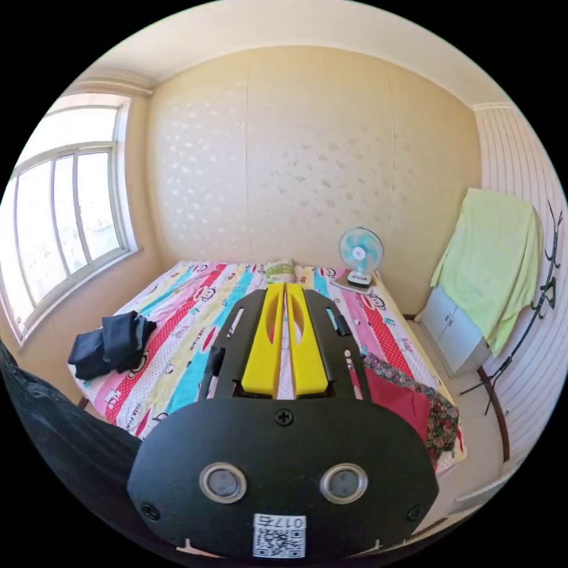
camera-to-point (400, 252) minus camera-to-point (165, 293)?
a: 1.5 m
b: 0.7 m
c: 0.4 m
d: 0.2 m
d
